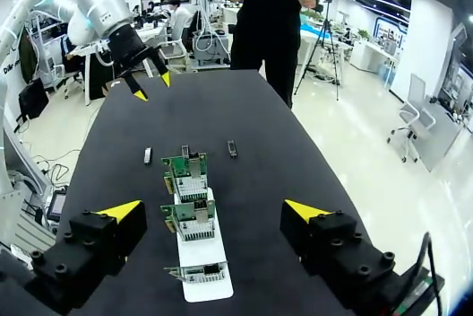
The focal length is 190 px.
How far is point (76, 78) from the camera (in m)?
2.355
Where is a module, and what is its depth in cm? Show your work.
Position in the image: (185, 179)
Edge pixels: (165, 180), (206, 175)
Size in pixels = √((206 − 165)² + (180 − 175)²) = 41 px
True size ≈ 6.7 cm
Distance = focal length × true size / size in pixels = 190 × 6.7 / 41 = 31.0 cm
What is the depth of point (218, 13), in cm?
371.0
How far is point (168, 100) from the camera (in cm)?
63.6
